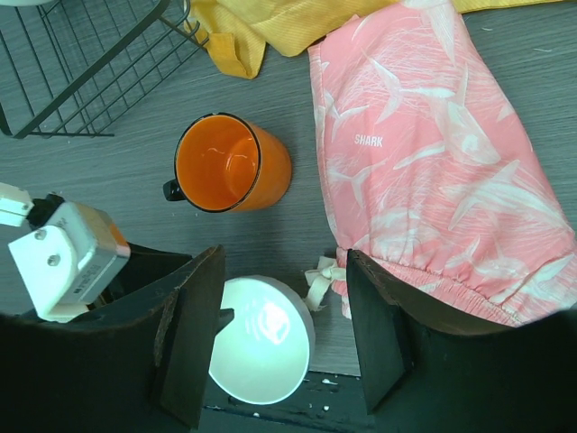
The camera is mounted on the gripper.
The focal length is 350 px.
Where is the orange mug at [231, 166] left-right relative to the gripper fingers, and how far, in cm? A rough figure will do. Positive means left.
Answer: 6
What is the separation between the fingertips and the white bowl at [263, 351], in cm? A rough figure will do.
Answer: 22
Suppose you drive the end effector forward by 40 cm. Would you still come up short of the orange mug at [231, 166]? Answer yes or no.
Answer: No
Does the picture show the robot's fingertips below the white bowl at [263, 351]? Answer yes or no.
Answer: No
